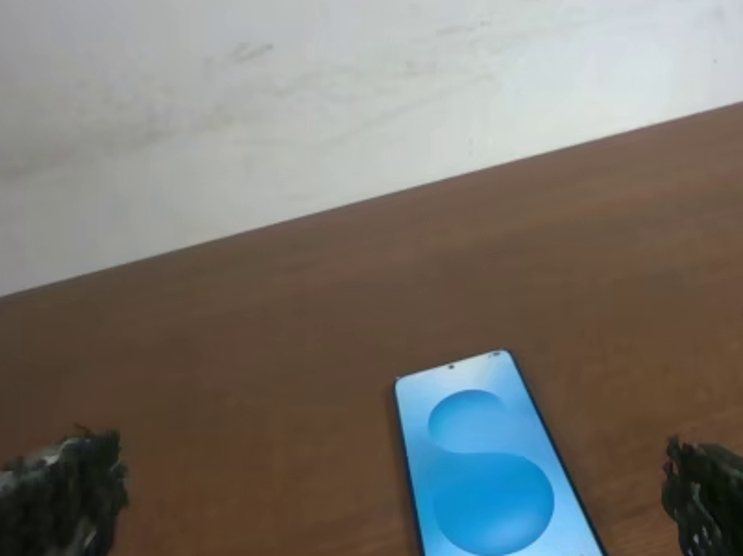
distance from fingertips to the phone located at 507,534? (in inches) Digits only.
7.9
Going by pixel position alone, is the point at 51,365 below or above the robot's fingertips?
above
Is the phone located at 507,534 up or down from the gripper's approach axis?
down
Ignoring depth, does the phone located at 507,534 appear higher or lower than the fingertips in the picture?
lower
